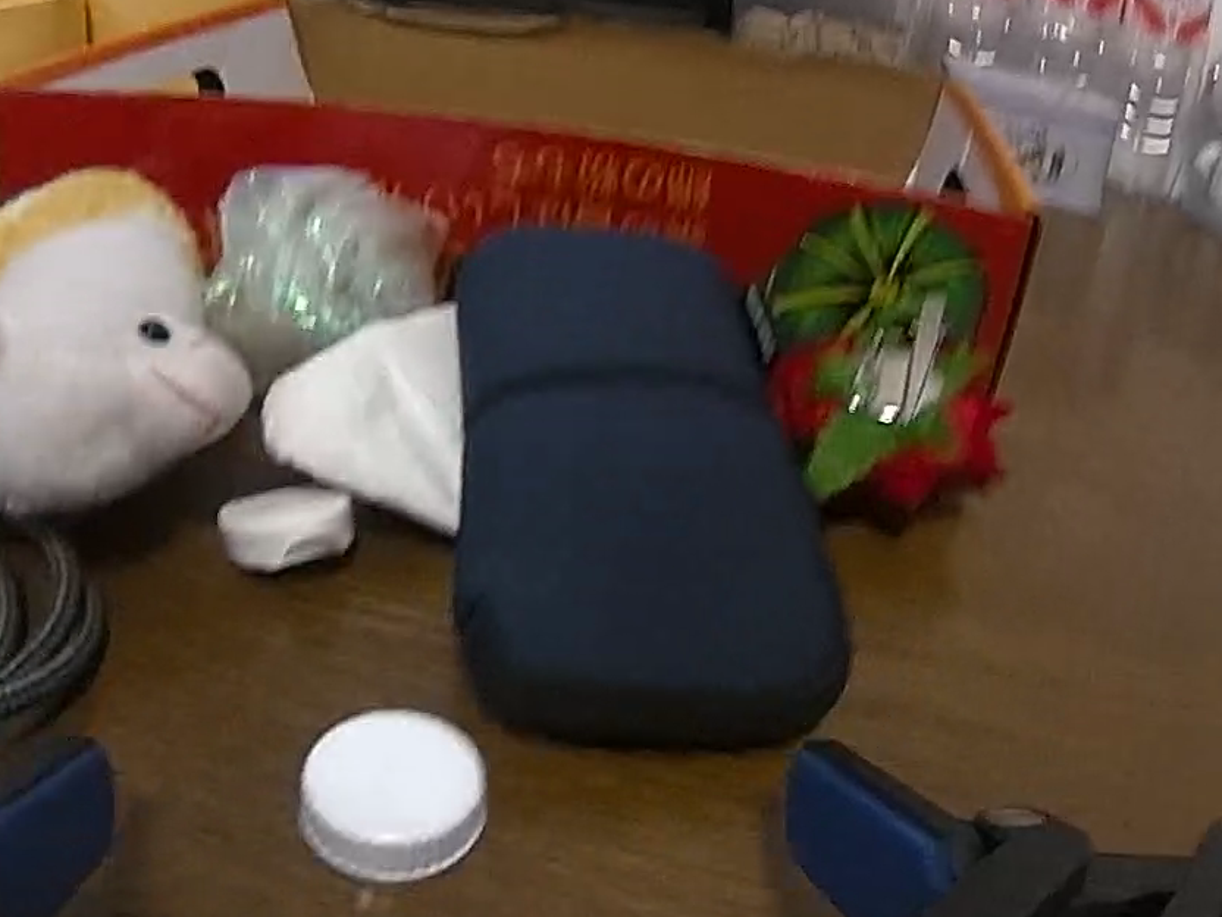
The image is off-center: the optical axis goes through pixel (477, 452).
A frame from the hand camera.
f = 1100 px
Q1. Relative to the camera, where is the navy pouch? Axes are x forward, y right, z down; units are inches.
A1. (7.4, 1.3, 0.7)

